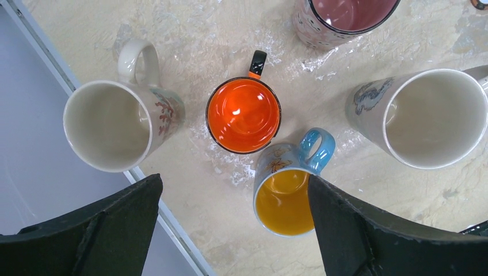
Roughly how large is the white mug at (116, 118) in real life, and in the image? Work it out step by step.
Real size ≈ 12.9 cm
Endpoints: (78, 154), (159, 79)
Size in pixels = √((159 - 78)² + (154 - 79)²) = 110 px
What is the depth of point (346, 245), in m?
0.093
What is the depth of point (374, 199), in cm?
38.7
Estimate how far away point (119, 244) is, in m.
0.097
